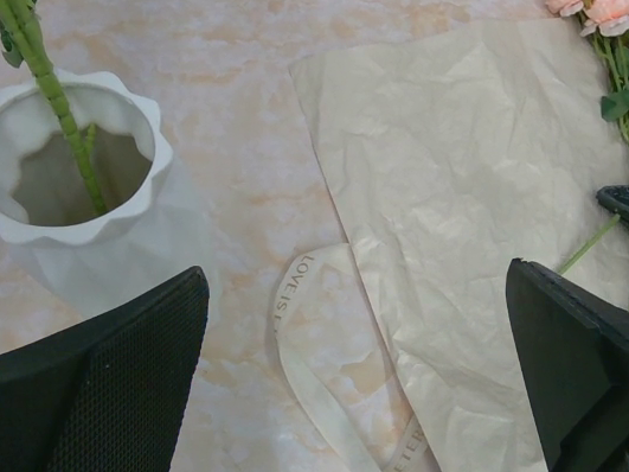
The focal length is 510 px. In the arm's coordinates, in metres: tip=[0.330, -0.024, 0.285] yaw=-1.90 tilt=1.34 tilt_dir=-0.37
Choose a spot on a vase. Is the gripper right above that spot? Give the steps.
Vase: at (98, 259)
Going straight down, the gripper lands at: (303, 391)
Error right in the picture ≈ -0.092 m
Error up in the picture ≈ 0.018 m
Picture right, in the arm's axes = (cos(yaw), sin(yaw)) = (cos(-1.90), sin(-1.90)) = (-0.323, -0.946)
Picture up, in the arm's axes = (-sin(yaw), cos(yaw)) = (0.946, -0.323)
Move = error right × picture right + error up × picture up = -0.092 × (-0.323, -0.946) + 0.018 × (0.946, -0.323) = (0.047, 0.081) m
New position = tip + move = (0.330, -0.024) + (0.047, 0.081) = (0.377, 0.057) m
Length of the move = √(0.047² + 0.081²) = 0.094 m
Lined up (within 0.02 m)? 0.094 ≥ 0.02, so no
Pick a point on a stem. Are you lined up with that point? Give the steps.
Stem: at (14, 12)
Going straight down, the gripper lands at: (303, 391)
Error right in the picture ≈ -0.114 m
Error up in the picture ≈ 0.076 m
Picture right, in the arm's axes = (cos(yaw), sin(yaw)) = (cos(-1.90), sin(-1.90)) = (-0.323, -0.946)
Picture up, in the arm's axes = (-sin(yaw), cos(yaw)) = (0.946, -0.323)
Move = error right × picture right + error up × picture up = -0.114 × (-0.323, -0.946) + 0.076 × (0.946, -0.323) = (0.109, 0.083) m
New position = tip + move = (0.330, -0.024) + (0.109, 0.083) = (0.439, 0.059) m
Length of the move = √(0.109² + 0.083²) = 0.137 m
Lined up (within 0.02 m)? 0.137 ≥ 0.02, so no
